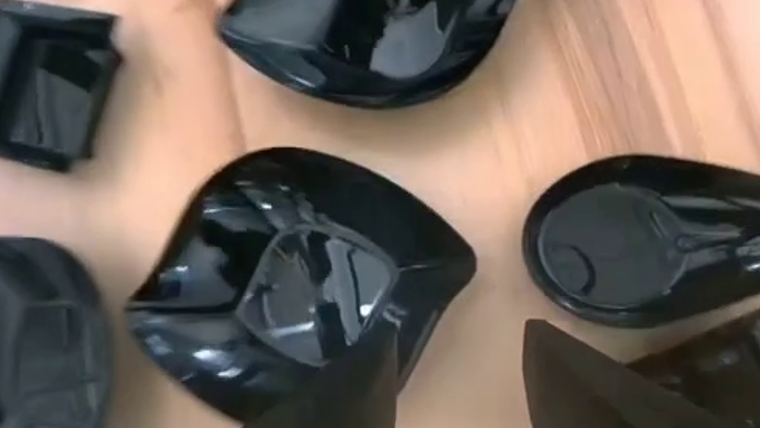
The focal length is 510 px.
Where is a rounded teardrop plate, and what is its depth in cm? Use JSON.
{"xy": [622, 250], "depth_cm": 14.0}
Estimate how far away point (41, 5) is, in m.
0.200
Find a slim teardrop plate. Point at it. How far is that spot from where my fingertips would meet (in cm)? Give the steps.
Where the fingertips would meet: at (464, 341), depth ≈ 10.9 cm
Slim teardrop plate: at (669, 253), depth ≈ 13.6 cm
Forward = object depth - fingertip depth = 13.6 - 10.9 = 2.7 cm
Right of the fingertips ≈ 5.8 cm
Down from the fingertips ≈ -1.9 cm
Straight-line distance = sqrt(forward^2 + right^2 + down^2) = sqrt(2.7^2 + 5.8^2 + (-1.9)^2) = 6.7 cm
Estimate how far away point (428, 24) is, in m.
0.165
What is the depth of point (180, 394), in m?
0.180
